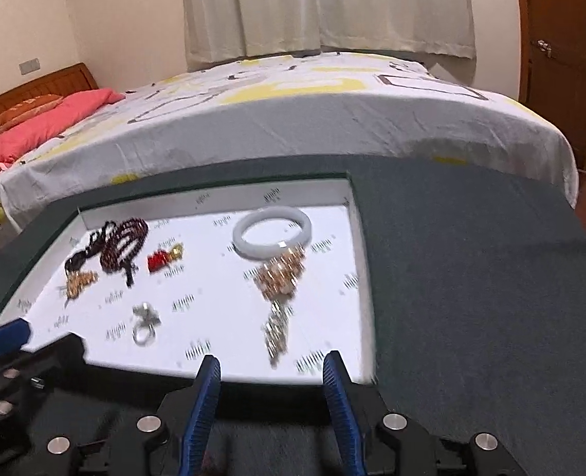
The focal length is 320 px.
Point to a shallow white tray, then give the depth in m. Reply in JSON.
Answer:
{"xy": [234, 318], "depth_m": 0.205}

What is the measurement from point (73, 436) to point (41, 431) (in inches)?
1.38

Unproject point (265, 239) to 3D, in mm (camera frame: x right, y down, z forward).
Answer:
(-24, 1, 272)

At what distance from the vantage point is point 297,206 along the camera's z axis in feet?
1.010

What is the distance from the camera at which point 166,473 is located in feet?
0.170

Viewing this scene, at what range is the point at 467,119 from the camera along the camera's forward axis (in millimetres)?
410

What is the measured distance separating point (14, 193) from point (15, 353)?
0.769m

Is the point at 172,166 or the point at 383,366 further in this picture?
the point at 172,166

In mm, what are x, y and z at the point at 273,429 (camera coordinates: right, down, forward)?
(-9, 98, 141)

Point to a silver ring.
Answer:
(143, 329)

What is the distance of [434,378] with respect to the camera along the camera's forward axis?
15.4cm

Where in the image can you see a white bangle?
[272,239]

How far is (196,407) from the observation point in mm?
77

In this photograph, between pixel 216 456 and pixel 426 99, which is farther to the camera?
pixel 426 99

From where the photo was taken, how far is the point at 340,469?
0.392 feet

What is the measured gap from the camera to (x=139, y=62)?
1.689 meters

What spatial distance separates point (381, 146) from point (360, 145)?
0.031 meters

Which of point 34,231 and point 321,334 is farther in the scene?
point 34,231

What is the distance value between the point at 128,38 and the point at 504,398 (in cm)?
236.9

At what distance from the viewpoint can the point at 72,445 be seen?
0.170 ft

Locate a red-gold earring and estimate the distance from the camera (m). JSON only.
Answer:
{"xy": [163, 258], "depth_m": 0.257}
